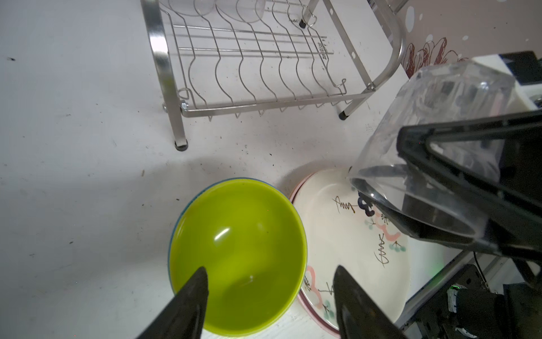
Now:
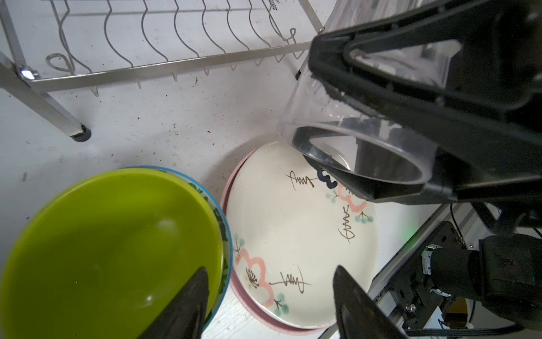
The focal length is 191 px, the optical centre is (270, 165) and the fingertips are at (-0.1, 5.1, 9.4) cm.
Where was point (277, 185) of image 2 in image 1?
[326, 207]
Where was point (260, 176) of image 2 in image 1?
[313, 197]
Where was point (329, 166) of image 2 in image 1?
[382, 204]
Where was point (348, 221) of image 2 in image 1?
[383, 247]
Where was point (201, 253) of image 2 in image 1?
[287, 252]
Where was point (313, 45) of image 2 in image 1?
[401, 133]
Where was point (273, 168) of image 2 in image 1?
[323, 192]
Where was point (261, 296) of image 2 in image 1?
[313, 299]
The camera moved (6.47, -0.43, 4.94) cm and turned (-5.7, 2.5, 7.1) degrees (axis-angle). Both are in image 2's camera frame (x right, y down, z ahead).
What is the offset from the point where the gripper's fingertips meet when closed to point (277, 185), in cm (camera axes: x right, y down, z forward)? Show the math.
In image 1: (326, 207)
Lens distortion: small
With the camera's turn undone = (326, 207) rotated by (5.7, -2.5, -7.1) degrees = (320, 181)
Shift in x = 320 - 277 = 43 px
Pixels from centre = 320 - 270 = 50 px
Depth = (focal length × move right - pixels from centre × move ahead) / shift = (191 × 6.47 - 50 × 4.94) / 43 = (1235.77 - 247) / 43 = 988.77 / 43 = 23.0 cm
Right of the camera = (x - centre x) × depth / focal length = (277 - 270) × 23.0 / 191 = 0.8 cm
Down from the camera = (y - centre y) × depth / focal length = (185 - 165) × 23.0 / 191 = 2.4 cm
From the fingertips = (right, down, depth) - fingertips = (0.8, 2.4, 23.0) - (-0.1, 5.1, 9.4) = (0.9, -2.7, 13.6) cm
Between the fingers? no
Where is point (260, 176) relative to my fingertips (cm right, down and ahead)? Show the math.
In image 1: (313, 197)
Lens distortion: small
With the camera's turn undone = (313, 197) rotated by (5.7, -2.5, -7.1) degrees = (306, 173)
Shift in x = 306 - 260 = 46 px
Pixels from centre = 306 - 270 = 36 px
Depth = (focal length × move right - pixels from centre × move ahead) / shift = (191 × 6.47 - 36 × 4.94) / 46 = (1235.77 - 177.84) / 46 = 1057.93 / 46 = 23.0 cm
Right of the camera = (x - centre x) × depth / focal length = (260 - 270) × 23.0 / 191 = -1.2 cm
Down from the camera = (y - centre y) × depth / focal length = (176 - 165) × 23.0 / 191 = 1.3 cm
From the fingertips = (right, down, depth) - fingertips = (-1.2, 1.3, 23.0) - (-0.1, 5.1, 9.4) = (-1.1, -3.8, 13.6) cm
Between the fingers? no
